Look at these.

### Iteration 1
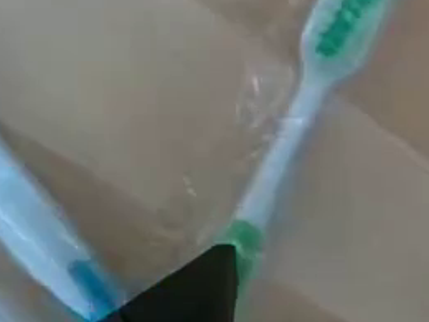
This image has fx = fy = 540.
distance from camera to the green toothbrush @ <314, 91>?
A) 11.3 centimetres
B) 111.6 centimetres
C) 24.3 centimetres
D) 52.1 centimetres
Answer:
A

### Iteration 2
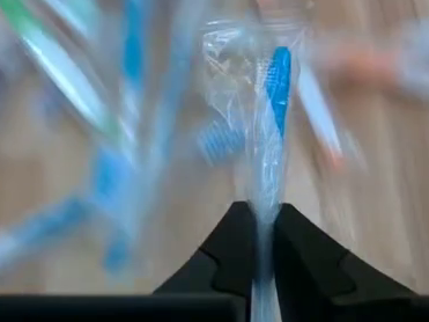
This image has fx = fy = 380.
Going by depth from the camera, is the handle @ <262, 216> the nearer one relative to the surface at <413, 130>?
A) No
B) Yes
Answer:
B
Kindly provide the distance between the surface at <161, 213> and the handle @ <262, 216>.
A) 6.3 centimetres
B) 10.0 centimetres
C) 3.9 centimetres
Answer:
B

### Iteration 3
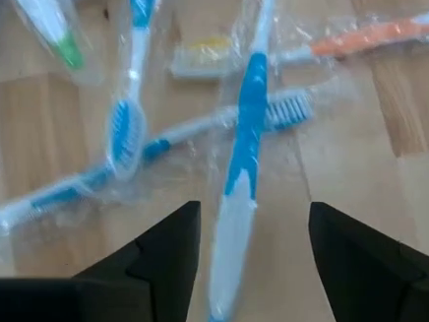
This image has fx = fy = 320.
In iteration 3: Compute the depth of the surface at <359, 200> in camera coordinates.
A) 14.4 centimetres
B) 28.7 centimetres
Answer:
A
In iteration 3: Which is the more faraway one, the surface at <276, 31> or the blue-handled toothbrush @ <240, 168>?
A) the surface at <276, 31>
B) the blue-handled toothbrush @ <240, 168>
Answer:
A
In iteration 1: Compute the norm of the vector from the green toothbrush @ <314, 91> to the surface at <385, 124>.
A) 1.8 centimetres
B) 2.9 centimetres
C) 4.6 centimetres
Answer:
A
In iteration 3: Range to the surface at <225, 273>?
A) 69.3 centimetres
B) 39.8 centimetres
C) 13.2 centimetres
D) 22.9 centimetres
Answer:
C
